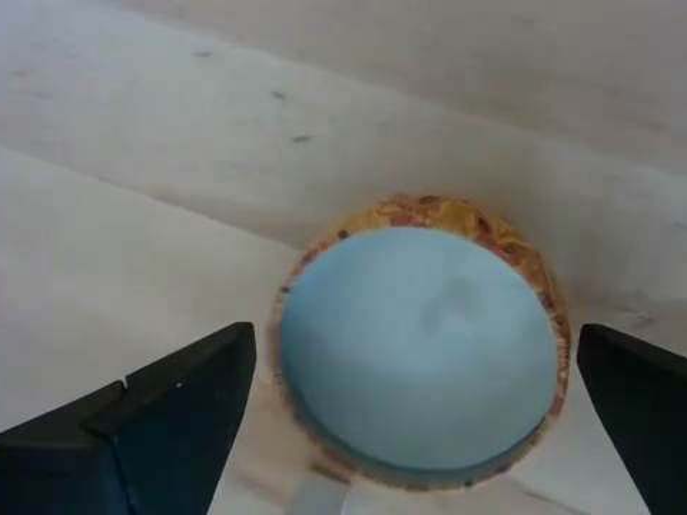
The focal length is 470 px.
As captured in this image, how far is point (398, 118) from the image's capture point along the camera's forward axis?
0.117 metres

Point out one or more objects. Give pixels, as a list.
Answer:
- orange patterned bowl (415, 351)

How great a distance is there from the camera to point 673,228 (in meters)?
0.106

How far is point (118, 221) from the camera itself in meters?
0.147

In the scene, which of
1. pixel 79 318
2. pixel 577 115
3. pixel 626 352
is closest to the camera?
pixel 626 352

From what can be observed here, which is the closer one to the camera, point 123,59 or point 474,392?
point 474,392

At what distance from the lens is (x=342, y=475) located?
148mm

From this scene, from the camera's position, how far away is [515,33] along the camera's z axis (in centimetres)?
10.6

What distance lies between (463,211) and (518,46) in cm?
4.4

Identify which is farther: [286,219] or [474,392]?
[286,219]

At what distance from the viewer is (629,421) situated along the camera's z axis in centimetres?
8.5

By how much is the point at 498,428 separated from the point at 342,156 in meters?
0.077

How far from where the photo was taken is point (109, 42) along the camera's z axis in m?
0.133

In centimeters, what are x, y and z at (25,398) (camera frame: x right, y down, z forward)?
(-11.7, 5.2, 17.8)

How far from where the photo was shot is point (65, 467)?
0.053 m

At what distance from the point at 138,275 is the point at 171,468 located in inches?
3.52

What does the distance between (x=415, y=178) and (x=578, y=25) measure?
2.00 inches

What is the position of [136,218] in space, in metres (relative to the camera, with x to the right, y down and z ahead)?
(-0.062, -0.012, 0.145)
